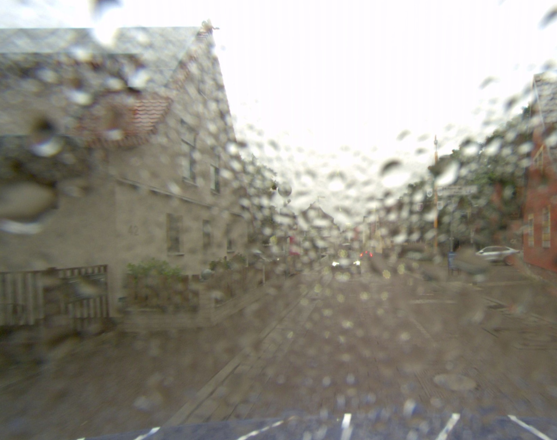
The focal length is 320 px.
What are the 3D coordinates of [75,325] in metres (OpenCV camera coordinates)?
(-3.54, 1.95, 6.60)

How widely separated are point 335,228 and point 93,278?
165 feet

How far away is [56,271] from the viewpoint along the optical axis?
6767mm

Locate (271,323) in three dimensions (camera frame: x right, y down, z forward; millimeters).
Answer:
(-81, 2272, 7025)

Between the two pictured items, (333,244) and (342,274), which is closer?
(342,274)

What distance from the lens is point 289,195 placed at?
13.5m

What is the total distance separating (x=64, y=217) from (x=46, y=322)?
6.21 ft

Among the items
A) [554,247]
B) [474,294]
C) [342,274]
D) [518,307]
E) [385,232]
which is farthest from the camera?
[385,232]

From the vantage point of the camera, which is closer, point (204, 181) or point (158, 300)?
point (158, 300)

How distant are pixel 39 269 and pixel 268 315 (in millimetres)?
4365

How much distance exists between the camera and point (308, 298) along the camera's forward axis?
10.7 metres

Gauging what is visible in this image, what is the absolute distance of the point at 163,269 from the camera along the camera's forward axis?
8.18m

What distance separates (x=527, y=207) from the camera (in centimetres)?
1281

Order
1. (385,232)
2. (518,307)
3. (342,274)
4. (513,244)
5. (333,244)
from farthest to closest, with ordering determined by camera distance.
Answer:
(333,244), (385,232), (513,244), (342,274), (518,307)

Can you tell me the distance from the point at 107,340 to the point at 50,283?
164cm

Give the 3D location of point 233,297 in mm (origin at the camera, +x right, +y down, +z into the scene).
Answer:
(-942, 1813, 7678)

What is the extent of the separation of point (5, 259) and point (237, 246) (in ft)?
23.2

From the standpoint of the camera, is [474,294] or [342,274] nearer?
[474,294]

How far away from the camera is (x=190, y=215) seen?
958 cm

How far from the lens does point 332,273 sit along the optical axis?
2129cm

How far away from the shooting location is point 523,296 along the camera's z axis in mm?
8868

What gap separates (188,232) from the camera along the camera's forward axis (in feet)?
30.8

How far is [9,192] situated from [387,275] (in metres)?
17.0
